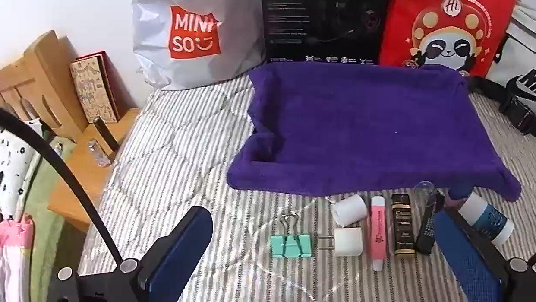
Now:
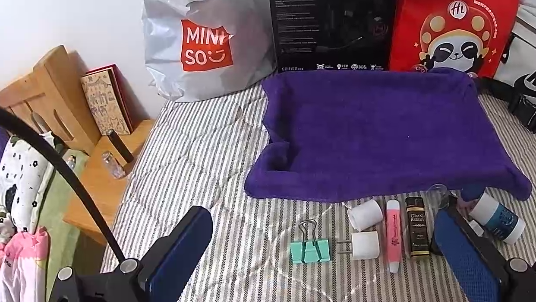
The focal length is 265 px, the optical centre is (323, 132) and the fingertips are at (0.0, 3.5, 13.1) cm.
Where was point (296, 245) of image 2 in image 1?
[277, 239]
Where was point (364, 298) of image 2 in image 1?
[346, 296]
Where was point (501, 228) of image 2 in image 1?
[489, 229]
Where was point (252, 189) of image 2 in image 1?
[234, 180]
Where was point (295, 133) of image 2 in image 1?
[281, 124]
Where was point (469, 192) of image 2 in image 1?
[457, 190]
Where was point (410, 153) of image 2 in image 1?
[397, 149]
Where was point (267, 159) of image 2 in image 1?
[251, 150]
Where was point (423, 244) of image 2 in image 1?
[408, 243]
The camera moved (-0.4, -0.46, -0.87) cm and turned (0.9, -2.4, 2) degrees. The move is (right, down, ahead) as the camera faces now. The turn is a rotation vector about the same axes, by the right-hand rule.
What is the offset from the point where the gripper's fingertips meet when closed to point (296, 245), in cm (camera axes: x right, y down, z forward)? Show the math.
Match in image 1: (277, 239)
Lens distortion: small
Without the rotation = (277, 239) rotated by (-0.9, 2.4, -2) degrees = (292, 245)
Parallax in x = 292 − 296 = -4 px, too small to triangulate
Estimated depth ≈ 26.7 cm
Right of the camera ≈ -2.9 cm
Down from the camera ≈ 12.2 cm
Offset = (right, down, depth) − fingertips = (-2.9, 12.2, 26.7) − (0.0, 3.5, 13.1) = (-2.9, 8.7, 13.6) cm
Between the fingers? no
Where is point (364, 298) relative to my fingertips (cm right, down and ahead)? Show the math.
Match in image 1: (346, 296)
Lens distortion: too large to triangulate
Estimated depth ≈ 23.6 cm
Right of the camera ≈ 4.2 cm
Down from the camera ≈ 17.4 cm
Offset = (right, down, depth) − fingertips = (4.2, 17.4, 23.6) − (0.0, 3.5, 13.1) = (4.2, 13.9, 10.5) cm
Between the fingers? no
